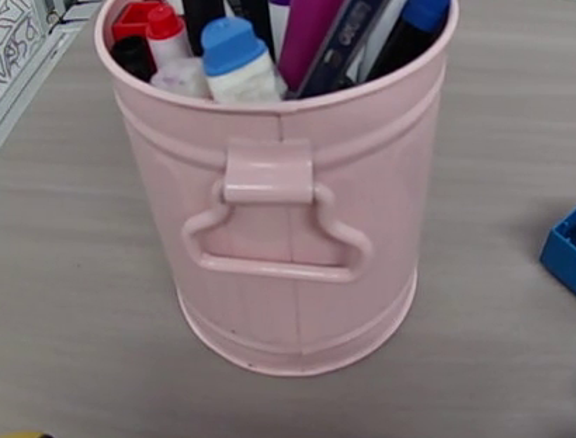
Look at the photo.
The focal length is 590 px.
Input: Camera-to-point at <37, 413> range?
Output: roughly 190 mm
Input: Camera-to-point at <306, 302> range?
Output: roughly 165 mm
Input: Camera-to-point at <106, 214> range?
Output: roughly 255 mm
